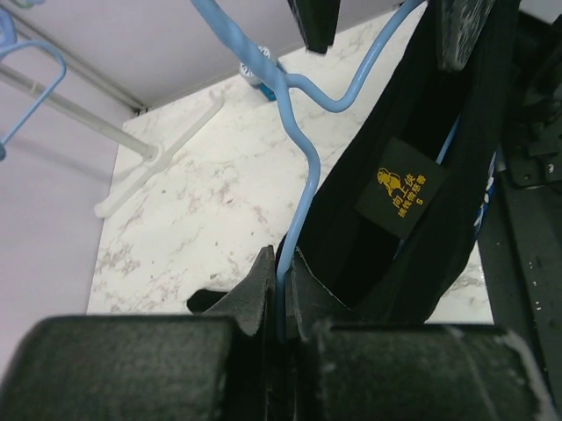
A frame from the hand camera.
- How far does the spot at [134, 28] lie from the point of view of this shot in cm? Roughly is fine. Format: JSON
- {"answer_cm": 66}
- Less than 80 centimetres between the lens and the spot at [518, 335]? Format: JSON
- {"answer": true}
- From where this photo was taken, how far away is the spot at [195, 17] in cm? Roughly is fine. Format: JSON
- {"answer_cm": 64}
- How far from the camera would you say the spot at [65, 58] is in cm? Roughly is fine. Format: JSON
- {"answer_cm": 72}
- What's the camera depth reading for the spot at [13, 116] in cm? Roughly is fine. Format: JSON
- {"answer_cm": 62}
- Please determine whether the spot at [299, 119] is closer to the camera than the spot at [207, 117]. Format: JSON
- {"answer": true}
